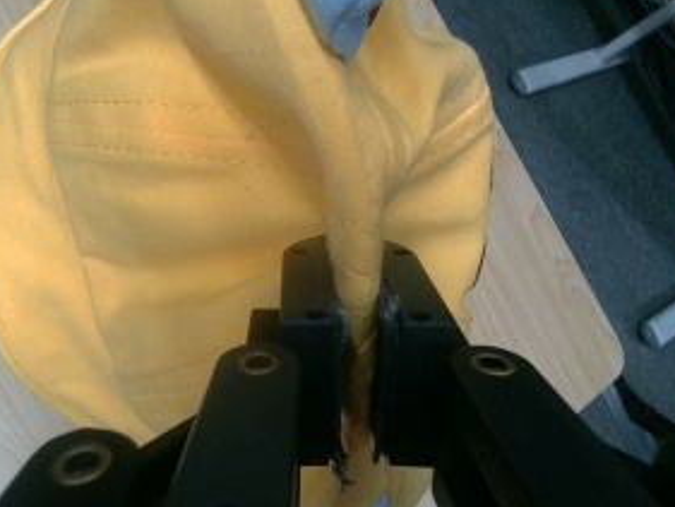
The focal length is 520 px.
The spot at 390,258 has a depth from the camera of ten centimetres.
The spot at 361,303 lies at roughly nine centimetres from the camera.
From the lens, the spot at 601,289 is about one hundred forty-two centimetres away.
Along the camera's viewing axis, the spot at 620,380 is one hundred thirty-seven centimetres out.
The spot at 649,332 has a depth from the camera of one hundred forty-two centimetres.
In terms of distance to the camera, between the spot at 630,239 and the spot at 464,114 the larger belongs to the spot at 630,239.
